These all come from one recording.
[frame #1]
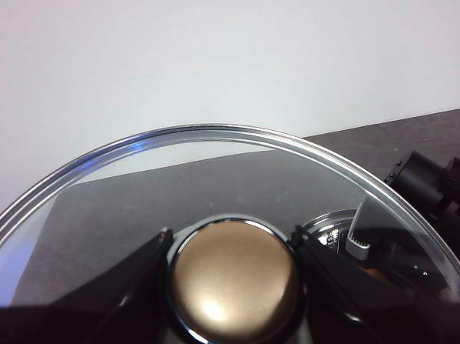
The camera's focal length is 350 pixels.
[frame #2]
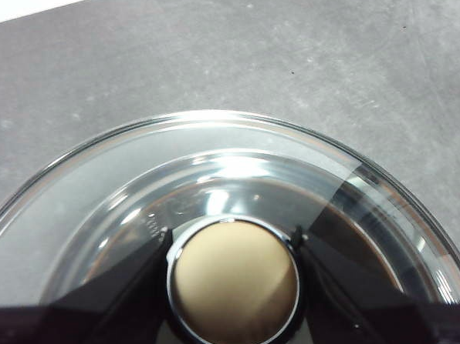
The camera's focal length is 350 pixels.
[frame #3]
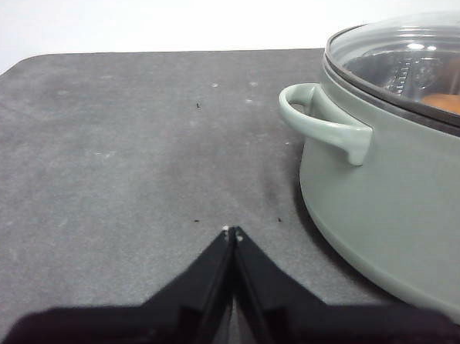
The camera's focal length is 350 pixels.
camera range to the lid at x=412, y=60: 31.0 centimetres
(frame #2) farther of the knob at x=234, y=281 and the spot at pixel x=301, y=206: the spot at pixel x=301, y=206
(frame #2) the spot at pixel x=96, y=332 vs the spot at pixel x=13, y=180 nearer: the spot at pixel x=96, y=332
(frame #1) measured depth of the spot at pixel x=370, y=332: 7.3 centimetres
